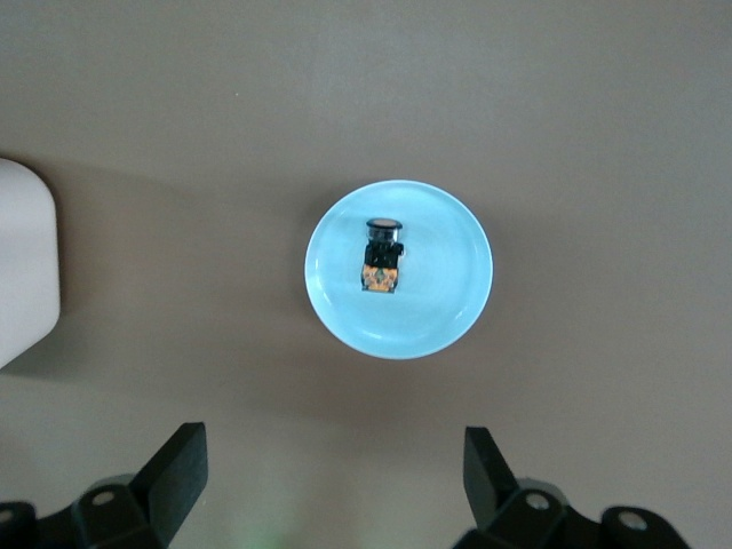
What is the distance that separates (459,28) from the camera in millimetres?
382

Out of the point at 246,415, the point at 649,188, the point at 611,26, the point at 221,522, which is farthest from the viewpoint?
the point at 221,522

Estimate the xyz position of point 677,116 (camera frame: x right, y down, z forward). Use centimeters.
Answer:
(27.8, -14.4, 39.5)

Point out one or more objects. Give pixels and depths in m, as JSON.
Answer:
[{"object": "blue plate", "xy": [453, 303], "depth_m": 0.458}, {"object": "switch", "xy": [382, 257], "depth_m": 0.420}]

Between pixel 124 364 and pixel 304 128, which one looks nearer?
pixel 304 128

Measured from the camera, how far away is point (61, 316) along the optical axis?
19.33 inches

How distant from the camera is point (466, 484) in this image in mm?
144

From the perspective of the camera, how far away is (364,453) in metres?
0.53

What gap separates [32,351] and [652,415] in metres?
0.71

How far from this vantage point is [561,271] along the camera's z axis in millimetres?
446

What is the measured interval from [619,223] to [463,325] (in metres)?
0.18

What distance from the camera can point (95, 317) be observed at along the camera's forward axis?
1.606 ft

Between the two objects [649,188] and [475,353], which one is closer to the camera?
[649,188]

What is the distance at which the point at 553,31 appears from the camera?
37.9cm

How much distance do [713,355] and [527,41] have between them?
377mm

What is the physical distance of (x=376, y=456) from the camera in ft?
1.74

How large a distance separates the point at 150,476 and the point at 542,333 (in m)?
0.43

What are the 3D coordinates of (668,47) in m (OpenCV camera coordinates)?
(0.259, -0.198, 0.379)
